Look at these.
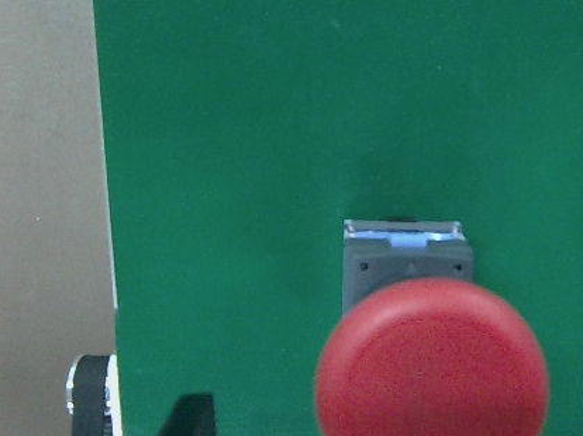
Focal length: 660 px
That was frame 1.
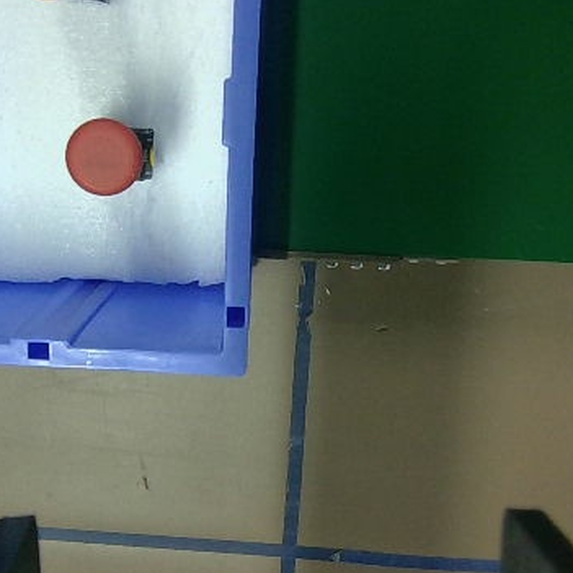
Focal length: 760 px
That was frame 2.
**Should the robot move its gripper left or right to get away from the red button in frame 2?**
right

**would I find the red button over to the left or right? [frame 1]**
right

